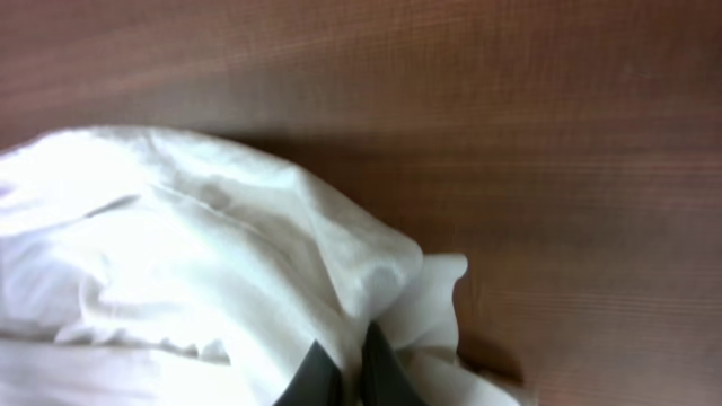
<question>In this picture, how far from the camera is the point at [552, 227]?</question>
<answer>~173 millimeters.</answer>
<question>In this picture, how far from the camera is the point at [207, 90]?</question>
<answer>~221 millimeters.</answer>
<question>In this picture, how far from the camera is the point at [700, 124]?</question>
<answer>~152 millimeters.</answer>
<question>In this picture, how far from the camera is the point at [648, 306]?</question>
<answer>~165 millimeters.</answer>
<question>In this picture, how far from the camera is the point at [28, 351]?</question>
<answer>~276 millimeters.</answer>
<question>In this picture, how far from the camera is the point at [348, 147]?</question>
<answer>~198 millimeters.</answer>
